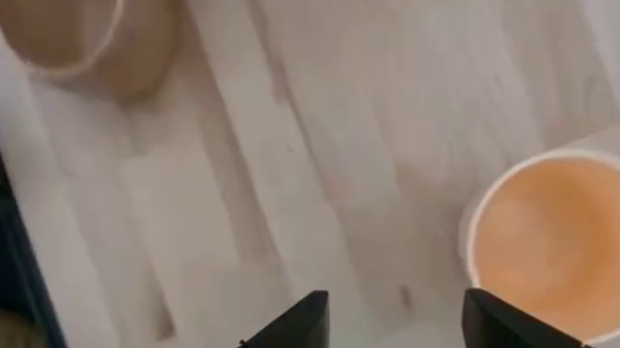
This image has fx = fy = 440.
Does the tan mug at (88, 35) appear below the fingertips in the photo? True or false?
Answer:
false
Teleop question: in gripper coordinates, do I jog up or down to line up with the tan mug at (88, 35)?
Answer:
up
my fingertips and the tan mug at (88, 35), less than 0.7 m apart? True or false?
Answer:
true
